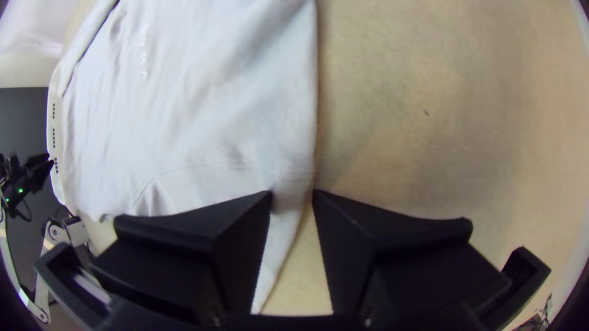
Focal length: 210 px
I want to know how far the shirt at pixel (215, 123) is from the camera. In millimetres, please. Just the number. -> 127
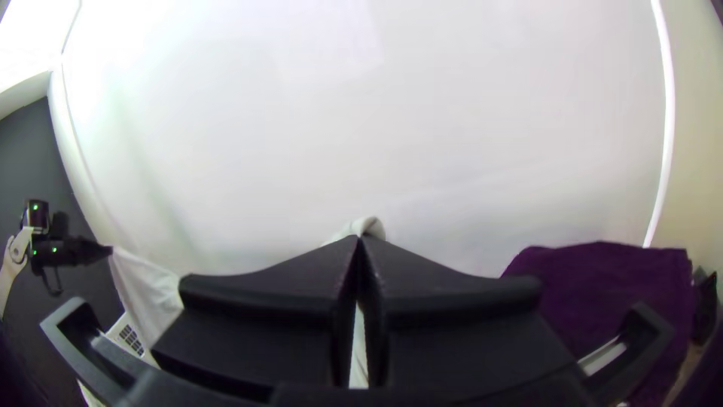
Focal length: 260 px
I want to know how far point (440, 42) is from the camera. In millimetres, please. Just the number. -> 328
